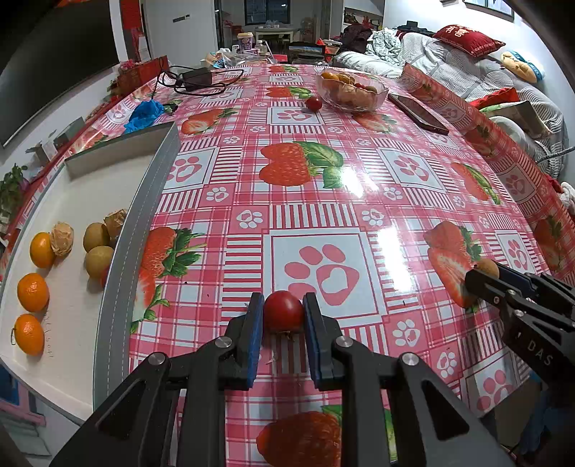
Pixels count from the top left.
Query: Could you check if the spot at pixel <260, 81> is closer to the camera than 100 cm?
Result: yes
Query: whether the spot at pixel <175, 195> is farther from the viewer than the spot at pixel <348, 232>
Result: yes
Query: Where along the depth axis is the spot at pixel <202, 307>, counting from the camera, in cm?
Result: roughly 12.6 cm
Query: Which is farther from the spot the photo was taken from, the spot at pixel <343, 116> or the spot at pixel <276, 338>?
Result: the spot at pixel <343, 116>
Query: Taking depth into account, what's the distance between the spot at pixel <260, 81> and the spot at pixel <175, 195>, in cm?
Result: roughly 38.6 cm
